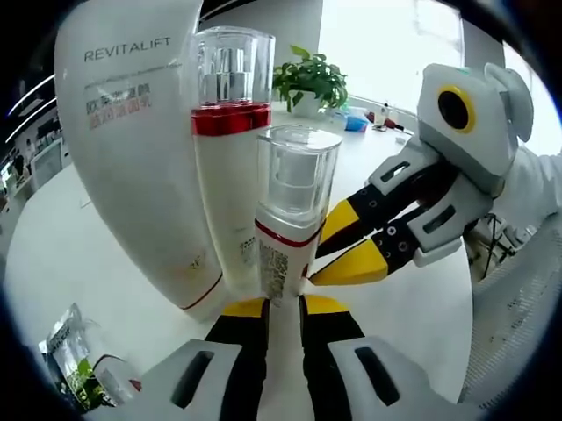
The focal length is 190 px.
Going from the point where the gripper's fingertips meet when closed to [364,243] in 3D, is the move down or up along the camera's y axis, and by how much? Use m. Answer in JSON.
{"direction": "up", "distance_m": 0.032}

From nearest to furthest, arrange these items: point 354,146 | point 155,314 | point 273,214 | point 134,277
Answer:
point 273,214 < point 155,314 < point 134,277 < point 354,146

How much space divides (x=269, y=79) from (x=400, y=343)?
0.20 metres

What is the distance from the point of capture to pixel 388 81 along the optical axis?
1.50 metres

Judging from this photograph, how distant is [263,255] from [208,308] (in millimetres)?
68

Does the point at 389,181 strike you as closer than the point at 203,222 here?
No

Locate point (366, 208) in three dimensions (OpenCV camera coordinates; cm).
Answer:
(5.4, -0.2, 11.4)

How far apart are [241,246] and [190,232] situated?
0.132ft

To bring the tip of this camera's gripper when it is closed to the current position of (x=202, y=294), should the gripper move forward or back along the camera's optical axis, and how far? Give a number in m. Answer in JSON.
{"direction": "back", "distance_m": 0.027}

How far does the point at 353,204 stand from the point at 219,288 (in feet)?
0.35

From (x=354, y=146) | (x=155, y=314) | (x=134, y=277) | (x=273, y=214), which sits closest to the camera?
(x=273, y=214)

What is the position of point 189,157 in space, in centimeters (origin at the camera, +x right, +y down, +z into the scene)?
(-3.7, -2.1, 6.3)

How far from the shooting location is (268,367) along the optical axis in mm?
92

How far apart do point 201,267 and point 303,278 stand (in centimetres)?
5.6

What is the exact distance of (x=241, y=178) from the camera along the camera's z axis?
0.09m

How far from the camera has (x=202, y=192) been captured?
8.0cm

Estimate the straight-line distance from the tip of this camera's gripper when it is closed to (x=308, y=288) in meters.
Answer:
0.04

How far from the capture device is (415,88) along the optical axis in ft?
4.46

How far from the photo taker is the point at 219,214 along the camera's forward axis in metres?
0.09

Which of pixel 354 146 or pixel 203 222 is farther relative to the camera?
pixel 354 146

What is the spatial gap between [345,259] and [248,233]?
0.06m

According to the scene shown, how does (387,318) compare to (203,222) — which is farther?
(387,318)

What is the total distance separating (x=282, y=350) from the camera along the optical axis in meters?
0.10

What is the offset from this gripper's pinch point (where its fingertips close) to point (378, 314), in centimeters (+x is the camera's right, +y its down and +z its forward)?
(8.1, 3.7, 0.1)

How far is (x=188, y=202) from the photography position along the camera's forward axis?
69 millimetres

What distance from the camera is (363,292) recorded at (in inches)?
5.64

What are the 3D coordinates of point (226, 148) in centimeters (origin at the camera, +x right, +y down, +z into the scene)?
(-2.4, -2.6, 7.2)
